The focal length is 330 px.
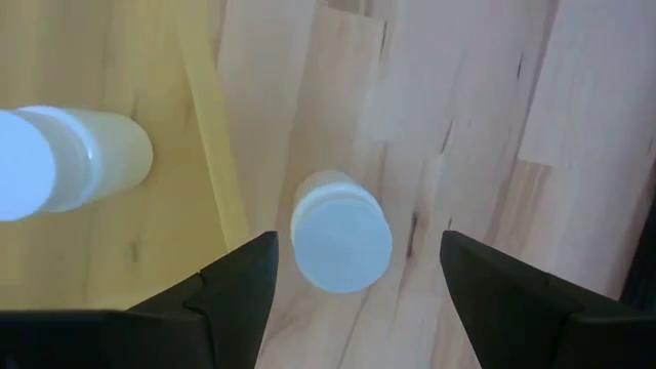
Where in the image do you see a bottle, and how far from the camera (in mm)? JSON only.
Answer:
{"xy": [339, 232], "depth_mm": 117}

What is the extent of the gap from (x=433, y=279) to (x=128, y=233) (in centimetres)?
17.5

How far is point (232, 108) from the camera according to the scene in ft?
0.572

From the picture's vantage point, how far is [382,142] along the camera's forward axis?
18.4 centimetres

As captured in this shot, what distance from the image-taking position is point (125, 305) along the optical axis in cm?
18.4

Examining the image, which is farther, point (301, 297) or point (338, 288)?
point (301, 297)

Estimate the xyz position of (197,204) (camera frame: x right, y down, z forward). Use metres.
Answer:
(-0.072, 0.010, 0.180)

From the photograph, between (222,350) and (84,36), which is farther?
(84,36)

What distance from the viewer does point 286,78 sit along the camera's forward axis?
17.4cm

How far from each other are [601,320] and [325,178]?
129 millimetres

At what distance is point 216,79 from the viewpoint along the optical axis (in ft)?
0.563

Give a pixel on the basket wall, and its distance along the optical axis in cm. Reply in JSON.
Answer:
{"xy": [213, 144], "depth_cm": 17.6}

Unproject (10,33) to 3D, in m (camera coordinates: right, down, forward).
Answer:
(-0.155, -0.074, 0.160)

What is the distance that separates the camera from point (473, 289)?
8.6 centimetres

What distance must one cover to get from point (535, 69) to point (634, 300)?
16.0 centimetres

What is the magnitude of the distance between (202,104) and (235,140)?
25 mm

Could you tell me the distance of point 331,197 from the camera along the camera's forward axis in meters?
0.122

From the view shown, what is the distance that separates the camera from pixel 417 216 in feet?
0.630

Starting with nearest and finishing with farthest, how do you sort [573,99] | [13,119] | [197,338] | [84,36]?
[197,338]
[13,119]
[84,36]
[573,99]
